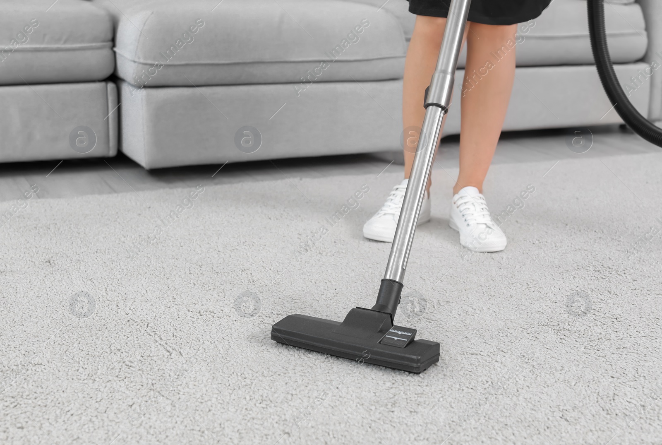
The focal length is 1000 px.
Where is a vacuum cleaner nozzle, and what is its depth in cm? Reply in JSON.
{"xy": [360, 339], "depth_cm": 162.8}
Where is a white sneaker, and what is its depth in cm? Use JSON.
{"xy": [392, 215], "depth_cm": 219.1}
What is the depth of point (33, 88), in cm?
259.0
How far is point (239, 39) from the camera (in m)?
2.611
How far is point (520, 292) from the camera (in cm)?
189.7
